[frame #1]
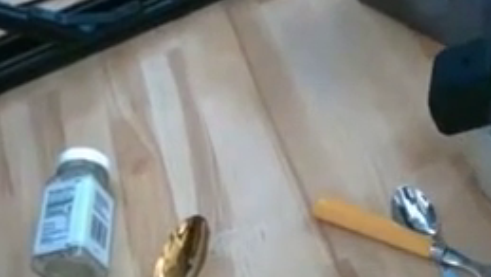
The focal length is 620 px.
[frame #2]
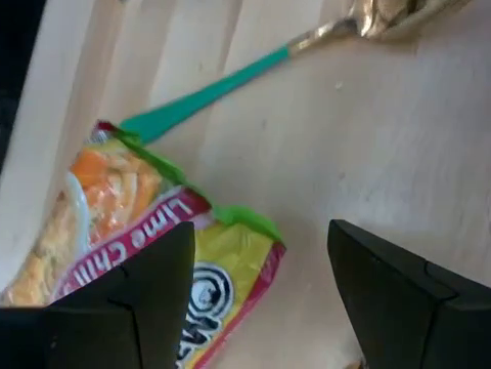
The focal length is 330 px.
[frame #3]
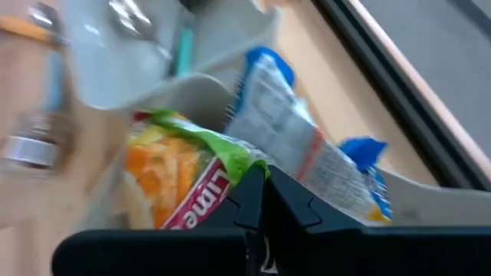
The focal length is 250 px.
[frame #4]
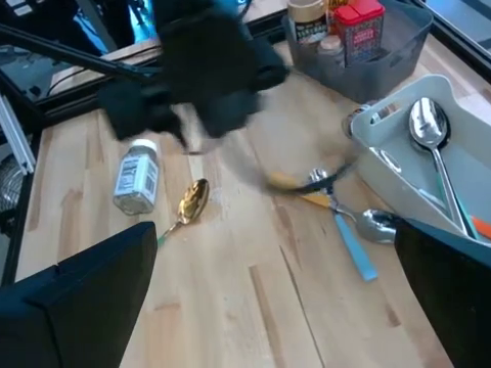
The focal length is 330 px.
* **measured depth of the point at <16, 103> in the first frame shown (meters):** 0.66
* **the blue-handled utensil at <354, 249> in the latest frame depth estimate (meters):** 0.37
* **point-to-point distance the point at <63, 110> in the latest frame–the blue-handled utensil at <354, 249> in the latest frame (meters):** 0.60
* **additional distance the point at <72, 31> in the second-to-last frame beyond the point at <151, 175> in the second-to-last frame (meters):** 0.07
